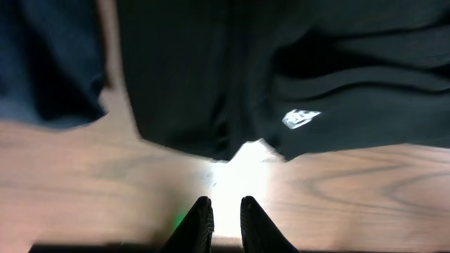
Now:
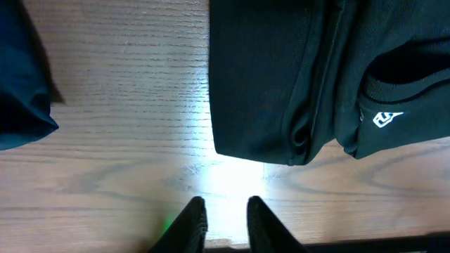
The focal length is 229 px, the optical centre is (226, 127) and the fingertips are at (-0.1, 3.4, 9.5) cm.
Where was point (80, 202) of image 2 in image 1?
[104, 188]
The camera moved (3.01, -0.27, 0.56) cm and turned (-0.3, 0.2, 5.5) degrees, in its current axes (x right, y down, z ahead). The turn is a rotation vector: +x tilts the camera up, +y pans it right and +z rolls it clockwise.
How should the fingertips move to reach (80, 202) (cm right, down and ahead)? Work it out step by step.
In image 1: (104, 188)
Lens distortion: small
With the camera's turn undone = (104, 188) rotated by (0.3, -0.2, -5.5) degrees = (110, 198)
Disparity in x = 110 - 80 = 30 px
Pixels from centre = 110 - 226 = -116 px
Depth = (focal length * move right - pixels from centre * move ahead) / disparity = (229 * 3.01 - (-116) * 0.56) / 30 = (689.29 - (-64.96)) / 30 = 754.25 / 30 = 25.1 cm
Right of the camera ~ -16.3 cm
Down from the camera ~ 8.4 cm
Offset = (right, down, depth) - fingertips = (-16.3, 8.4, 25.1) - (-0.1, 3.4, 9.5) = (-16.2, 5.0, 15.6) cm
Between the fingers? no
